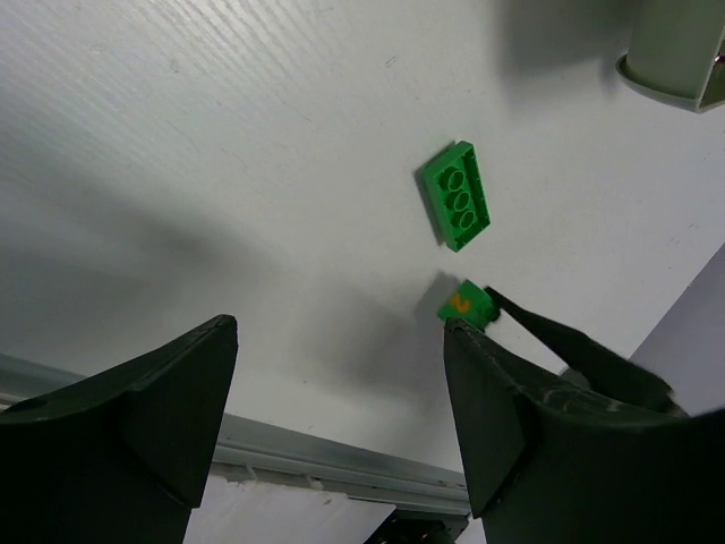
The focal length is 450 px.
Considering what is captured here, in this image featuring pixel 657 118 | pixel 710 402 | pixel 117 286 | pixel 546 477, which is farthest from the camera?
pixel 710 402

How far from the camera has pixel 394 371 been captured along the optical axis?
33.5cm

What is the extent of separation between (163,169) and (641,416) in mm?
175

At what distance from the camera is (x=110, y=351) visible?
7.94 inches

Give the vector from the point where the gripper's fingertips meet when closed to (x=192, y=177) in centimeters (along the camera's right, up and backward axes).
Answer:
(-6.2, 5.8, -3.5)

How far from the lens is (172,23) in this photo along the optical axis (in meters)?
0.155

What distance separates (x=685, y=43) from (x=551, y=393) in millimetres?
195

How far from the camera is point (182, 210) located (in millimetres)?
189

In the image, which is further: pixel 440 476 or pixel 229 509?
pixel 440 476

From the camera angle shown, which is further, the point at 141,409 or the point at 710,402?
the point at 710,402

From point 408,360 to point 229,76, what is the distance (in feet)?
0.775

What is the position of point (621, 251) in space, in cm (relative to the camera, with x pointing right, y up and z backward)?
(27.9, 2.6, -46.0)

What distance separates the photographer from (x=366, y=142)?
8.81 inches

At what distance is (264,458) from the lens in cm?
30.8

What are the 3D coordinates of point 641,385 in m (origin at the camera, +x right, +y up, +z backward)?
(0.138, -0.053, -0.211)

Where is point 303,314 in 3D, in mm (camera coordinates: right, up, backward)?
(-29, -22, -257)

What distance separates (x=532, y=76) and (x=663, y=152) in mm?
227

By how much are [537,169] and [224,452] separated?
285 millimetres

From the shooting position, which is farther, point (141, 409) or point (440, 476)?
point (440, 476)

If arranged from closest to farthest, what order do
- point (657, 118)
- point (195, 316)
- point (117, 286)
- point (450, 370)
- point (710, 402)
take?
point (450, 370)
point (117, 286)
point (195, 316)
point (657, 118)
point (710, 402)

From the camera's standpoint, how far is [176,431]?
0.100m

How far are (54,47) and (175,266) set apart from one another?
9.2cm

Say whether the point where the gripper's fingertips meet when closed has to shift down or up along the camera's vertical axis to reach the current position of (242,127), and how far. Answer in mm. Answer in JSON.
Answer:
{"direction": "up", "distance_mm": 79}

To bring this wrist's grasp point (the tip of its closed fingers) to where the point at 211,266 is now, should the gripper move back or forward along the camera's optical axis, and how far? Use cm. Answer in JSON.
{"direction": "forward", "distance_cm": 6.0}

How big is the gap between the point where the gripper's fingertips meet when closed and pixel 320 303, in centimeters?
11.0

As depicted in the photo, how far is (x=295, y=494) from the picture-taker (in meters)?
0.331

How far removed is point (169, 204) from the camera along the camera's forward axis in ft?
0.608
